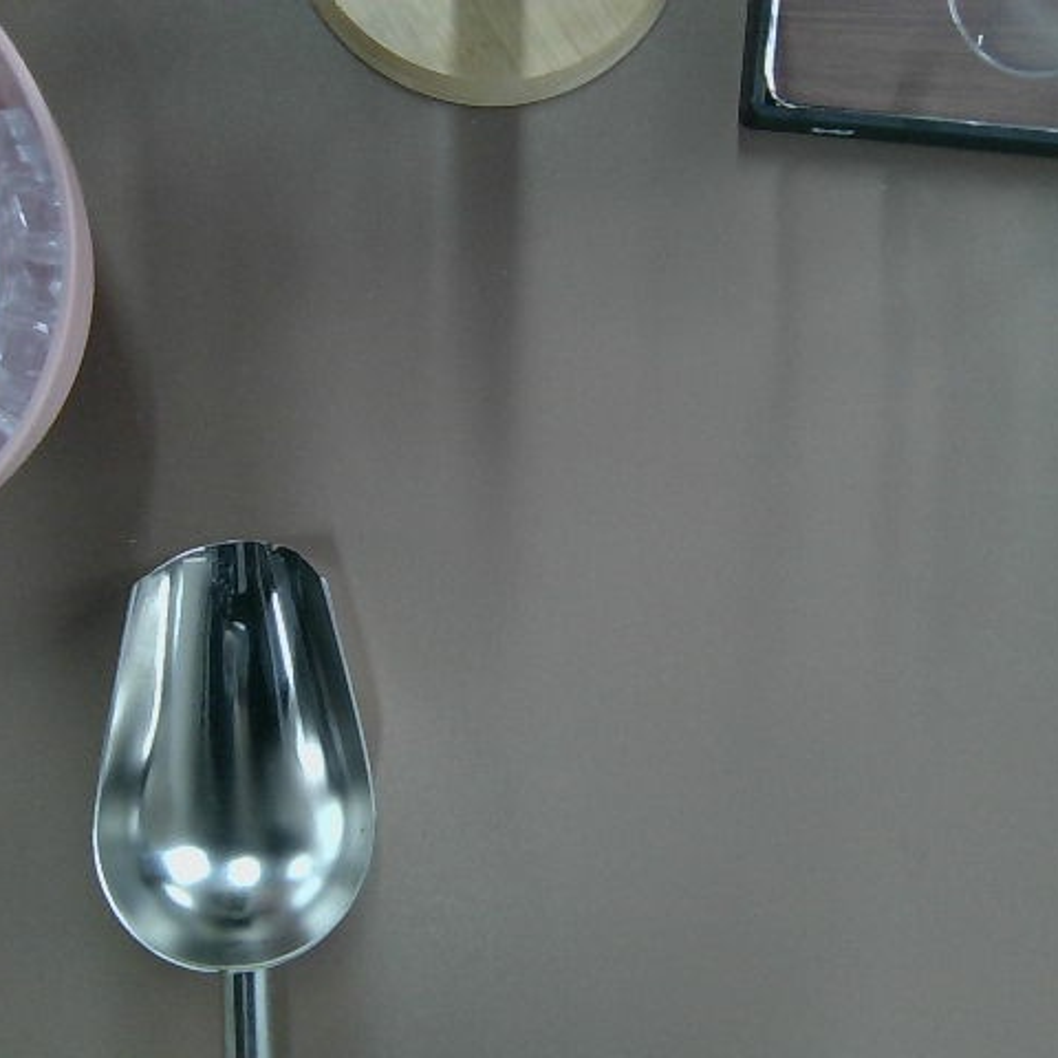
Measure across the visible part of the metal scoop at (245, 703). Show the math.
Actual size: about 14.9 cm
Edges: (219, 971), (261, 544)
Size in the image = sqrt((261 - 219)^2 + (971 - 544)^2) = 429 px
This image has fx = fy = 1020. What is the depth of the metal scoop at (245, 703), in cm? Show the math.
Depth = focal length * actual size / size in the image = 1020 * 14.9 / 429 = 35.4 cm
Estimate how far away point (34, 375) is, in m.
0.308
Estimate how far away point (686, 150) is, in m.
0.383
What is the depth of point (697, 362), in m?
0.389
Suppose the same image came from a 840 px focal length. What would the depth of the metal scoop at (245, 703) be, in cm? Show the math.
Depth = focal length * actual size / size in the image = 840 * 14.9 / 429 = 29.2 cm
